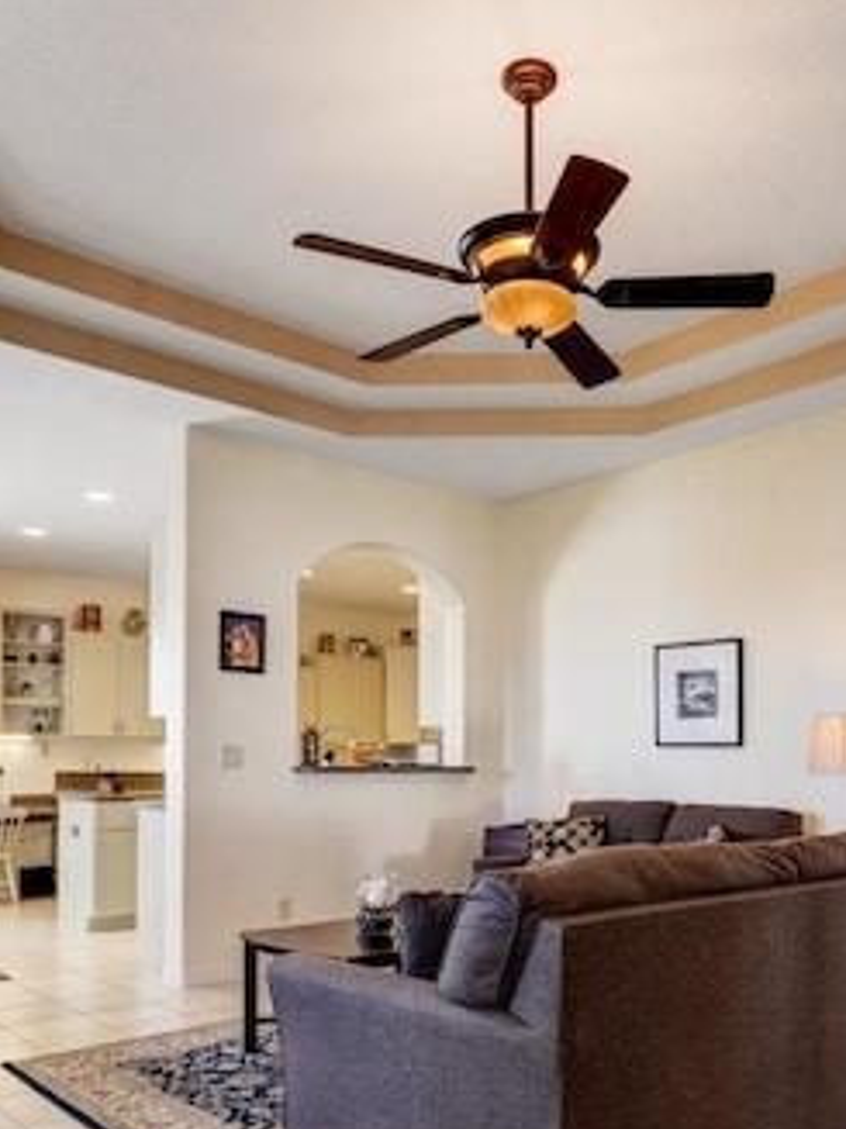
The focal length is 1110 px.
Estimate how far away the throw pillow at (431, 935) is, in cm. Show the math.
Edges: (437, 890), (408, 976)
Real size ≈ 22.4 cm
Size in pixels = √((437 − 408)² + (976 − 890)²) = 91 px
Depth = focal length × real size ÷ size in pixels = 1110 × 22.4 ÷ 91 = 273.2 cm
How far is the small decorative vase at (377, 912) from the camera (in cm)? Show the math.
Edges: (385, 872), (378, 952)
Real size ≈ 28.2 cm
Size in pixels = √((385 − 378)² + (952 − 872)²) = 80 px
Depth = focal length × real size ÷ size in pixels = 1110 × 28.2 ÷ 80 = 391.3 cm
